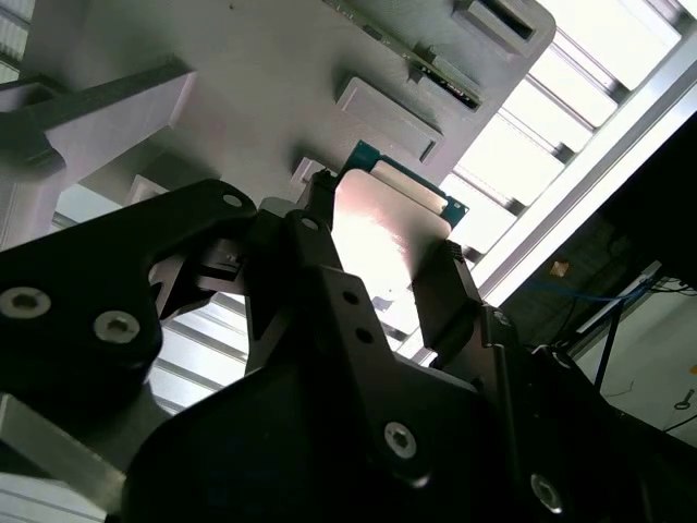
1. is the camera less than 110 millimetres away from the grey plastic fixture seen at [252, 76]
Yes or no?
No
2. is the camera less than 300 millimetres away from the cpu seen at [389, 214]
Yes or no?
Yes
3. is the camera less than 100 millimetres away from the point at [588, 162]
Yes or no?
No
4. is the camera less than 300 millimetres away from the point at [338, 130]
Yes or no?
Yes
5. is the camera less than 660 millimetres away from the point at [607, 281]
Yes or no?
No
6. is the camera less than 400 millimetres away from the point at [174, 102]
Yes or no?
Yes
